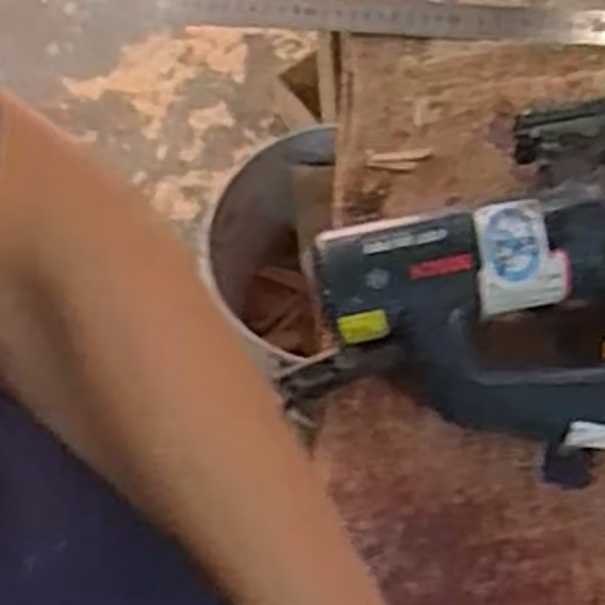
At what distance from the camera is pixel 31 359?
0.368 meters

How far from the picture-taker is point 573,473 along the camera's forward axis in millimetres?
584

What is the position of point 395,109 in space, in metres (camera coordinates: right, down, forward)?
(0.060, -0.123, 0.678)

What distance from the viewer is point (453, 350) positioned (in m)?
0.570

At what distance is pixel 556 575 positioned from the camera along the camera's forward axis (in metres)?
0.564

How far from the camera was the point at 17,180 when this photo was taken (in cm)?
33.0

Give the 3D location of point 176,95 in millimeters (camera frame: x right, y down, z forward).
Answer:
(-179, -299, 1546)

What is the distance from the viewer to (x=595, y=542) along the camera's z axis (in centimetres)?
56.9

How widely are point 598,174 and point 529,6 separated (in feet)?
0.551

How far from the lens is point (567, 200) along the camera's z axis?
0.573 meters

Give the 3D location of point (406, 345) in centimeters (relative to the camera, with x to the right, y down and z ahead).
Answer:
(5.7, 2.3, 58.3)

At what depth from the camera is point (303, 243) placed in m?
1.273

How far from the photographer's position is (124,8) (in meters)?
1.620
